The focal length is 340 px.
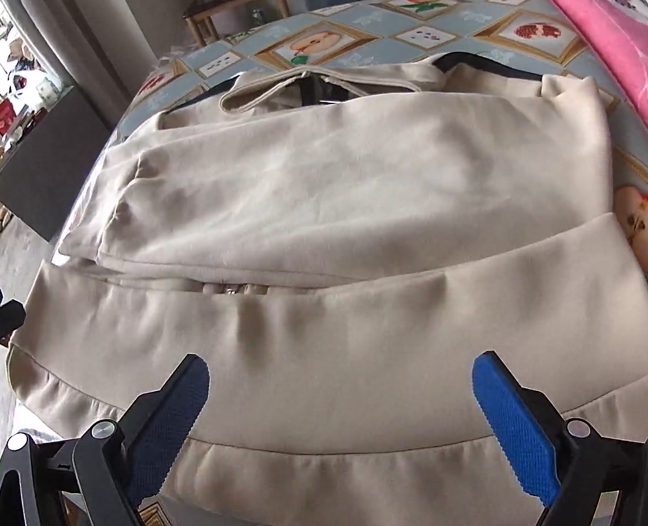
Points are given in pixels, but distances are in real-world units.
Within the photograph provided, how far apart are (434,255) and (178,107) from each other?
34.5cm

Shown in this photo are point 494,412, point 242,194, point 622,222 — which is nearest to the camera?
point 494,412

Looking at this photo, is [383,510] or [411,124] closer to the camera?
[383,510]

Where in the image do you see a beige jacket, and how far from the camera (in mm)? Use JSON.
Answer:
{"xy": [360, 178], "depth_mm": 220}

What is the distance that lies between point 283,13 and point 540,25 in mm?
1095

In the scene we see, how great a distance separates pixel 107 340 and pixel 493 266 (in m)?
0.25

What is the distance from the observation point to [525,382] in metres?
0.13

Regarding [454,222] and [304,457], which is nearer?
[304,457]

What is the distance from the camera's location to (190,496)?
0.13m

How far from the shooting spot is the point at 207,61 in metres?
0.44

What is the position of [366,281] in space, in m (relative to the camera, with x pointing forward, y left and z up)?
(0.179, -0.022, -0.010)

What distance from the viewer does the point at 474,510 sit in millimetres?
105

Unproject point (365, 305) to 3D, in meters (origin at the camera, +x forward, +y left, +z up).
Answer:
(0.174, -0.021, -0.022)

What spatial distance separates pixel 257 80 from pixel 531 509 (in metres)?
0.35

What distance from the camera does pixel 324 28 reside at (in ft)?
1.34

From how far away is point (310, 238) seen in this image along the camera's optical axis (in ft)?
0.62

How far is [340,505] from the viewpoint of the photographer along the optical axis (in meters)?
0.12

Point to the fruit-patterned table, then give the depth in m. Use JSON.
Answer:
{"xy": [499, 29], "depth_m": 0.314}

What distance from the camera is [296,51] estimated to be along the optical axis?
1.252 feet
